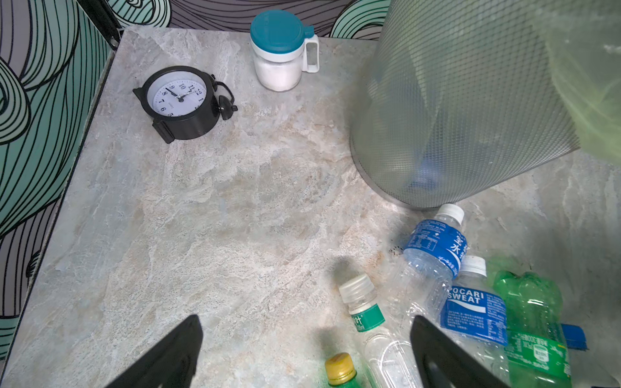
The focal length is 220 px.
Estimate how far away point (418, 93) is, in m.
0.20
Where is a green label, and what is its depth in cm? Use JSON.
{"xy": [540, 353], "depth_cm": 23.2}
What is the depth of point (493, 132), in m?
0.18
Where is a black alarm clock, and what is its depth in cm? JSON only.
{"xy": [178, 99], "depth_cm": 34.1}
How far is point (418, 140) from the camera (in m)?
0.23
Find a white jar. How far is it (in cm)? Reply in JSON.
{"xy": [279, 33], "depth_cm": 33.1}
